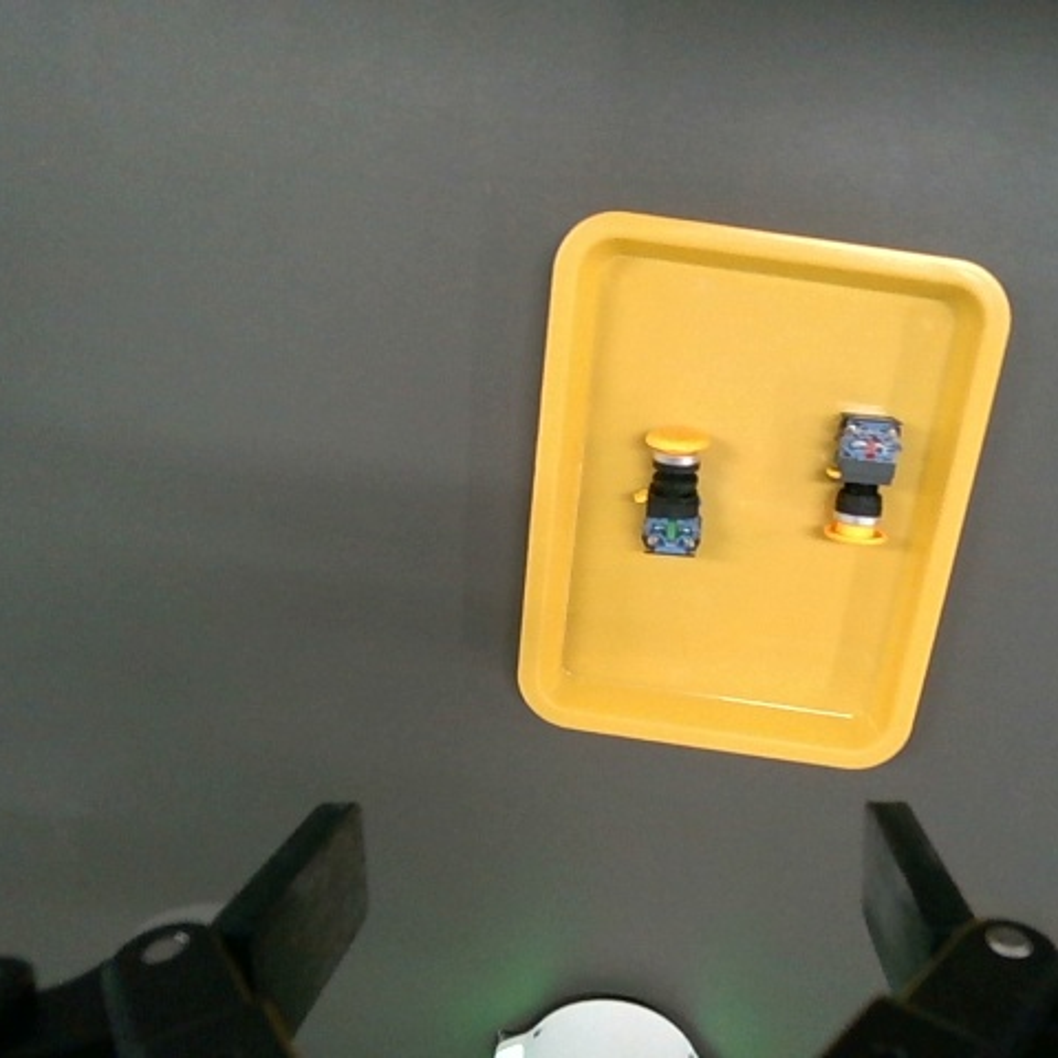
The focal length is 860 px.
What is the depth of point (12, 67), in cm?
50.9
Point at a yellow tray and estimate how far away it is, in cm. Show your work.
Position in the image: (776, 644)
Edge pixels: (717, 747), (790, 236)
Span in the image = √((790 − 717)² + (747 − 236)²) = 516 px
Actual span ≈ 33.2 cm
Depth = focal length × actual span ÷ span in the image = 860 × 33.2 ÷ 516 = 55.3 cm
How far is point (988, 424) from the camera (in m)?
0.532
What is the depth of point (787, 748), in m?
0.580
